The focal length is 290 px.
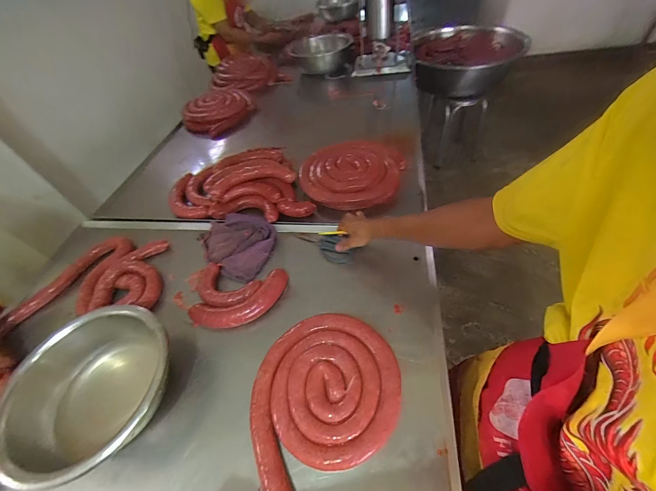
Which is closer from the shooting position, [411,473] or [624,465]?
[624,465]

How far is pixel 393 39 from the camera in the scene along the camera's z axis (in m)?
1.377

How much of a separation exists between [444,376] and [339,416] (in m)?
0.219

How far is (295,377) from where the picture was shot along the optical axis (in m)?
0.539

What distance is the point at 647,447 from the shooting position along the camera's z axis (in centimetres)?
19.2

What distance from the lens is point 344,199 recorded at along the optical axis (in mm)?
834

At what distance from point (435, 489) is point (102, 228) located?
1.080 meters

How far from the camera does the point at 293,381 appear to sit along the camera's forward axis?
0.535 meters

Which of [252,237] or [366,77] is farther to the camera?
[366,77]

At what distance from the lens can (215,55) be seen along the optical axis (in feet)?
5.453

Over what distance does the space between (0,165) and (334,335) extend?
135.5 centimetres

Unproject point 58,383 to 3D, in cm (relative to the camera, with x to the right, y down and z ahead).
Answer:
(-46.9, 24.0, 50.2)

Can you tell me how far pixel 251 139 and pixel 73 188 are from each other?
1.255 m

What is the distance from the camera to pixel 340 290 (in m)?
0.692

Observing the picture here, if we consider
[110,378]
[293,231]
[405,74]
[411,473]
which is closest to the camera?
[411,473]

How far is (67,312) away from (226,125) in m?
0.893

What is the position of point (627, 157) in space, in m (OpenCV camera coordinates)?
(0.241, -0.071, 0.231)

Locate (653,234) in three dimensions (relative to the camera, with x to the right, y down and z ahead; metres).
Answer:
(0.255, -0.009, 0.225)

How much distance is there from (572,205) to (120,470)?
812 millimetres

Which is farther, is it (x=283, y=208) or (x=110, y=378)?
(x=283, y=208)

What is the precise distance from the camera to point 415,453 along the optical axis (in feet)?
1.577

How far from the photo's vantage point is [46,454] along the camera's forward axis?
1.558ft

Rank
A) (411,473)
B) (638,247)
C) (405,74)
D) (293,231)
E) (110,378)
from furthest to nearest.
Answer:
(405,74), (293,231), (110,378), (411,473), (638,247)
